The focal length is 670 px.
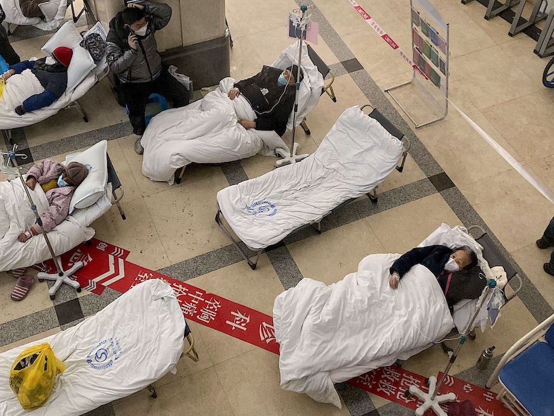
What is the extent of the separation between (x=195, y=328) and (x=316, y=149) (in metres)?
2.14

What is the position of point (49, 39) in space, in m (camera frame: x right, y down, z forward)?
(-2.55, -1.88, 7.60)

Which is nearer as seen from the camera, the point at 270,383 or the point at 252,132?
the point at 270,383

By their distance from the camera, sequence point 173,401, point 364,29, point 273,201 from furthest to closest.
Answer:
point 364,29 → point 273,201 → point 173,401

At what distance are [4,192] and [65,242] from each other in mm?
648

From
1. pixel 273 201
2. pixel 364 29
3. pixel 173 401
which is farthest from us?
pixel 364 29

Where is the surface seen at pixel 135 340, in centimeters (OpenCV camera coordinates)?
(-103, 96, 483)

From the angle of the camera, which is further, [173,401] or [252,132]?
[252,132]

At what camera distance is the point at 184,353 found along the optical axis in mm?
4949

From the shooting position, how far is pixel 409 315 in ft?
16.1

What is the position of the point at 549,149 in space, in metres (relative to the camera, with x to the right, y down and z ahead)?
(2.72, -0.58, 6.60)

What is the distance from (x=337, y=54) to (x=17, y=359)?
15.3 feet

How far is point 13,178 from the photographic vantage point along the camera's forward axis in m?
4.49

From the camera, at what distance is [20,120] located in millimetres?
6251

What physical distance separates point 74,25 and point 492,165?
4683 millimetres

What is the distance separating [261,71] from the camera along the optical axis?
21.1ft

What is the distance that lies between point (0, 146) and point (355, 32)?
4.01m

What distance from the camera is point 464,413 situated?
4.82 metres

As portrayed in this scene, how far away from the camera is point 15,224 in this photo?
5432 mm

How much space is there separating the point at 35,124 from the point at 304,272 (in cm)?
314

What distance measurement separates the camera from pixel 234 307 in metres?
5.37

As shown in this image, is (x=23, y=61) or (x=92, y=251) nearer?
(x=92, y=251)

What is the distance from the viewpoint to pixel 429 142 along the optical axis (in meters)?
6.62
